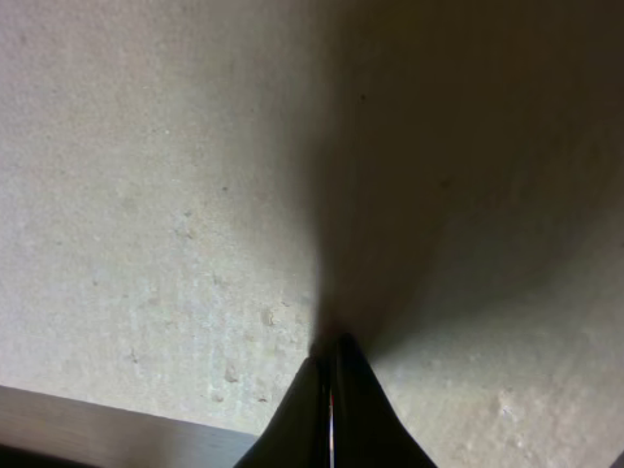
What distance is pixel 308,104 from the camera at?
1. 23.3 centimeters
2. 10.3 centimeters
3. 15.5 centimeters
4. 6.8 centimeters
4.
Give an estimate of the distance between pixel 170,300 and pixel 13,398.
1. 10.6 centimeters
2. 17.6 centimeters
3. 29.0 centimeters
3.
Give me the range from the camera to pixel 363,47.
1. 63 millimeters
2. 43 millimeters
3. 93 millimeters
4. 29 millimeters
1.
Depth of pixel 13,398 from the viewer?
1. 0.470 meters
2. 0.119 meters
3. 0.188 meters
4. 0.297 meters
4.
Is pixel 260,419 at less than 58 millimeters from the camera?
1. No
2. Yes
1.
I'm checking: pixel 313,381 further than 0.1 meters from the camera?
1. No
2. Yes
1.
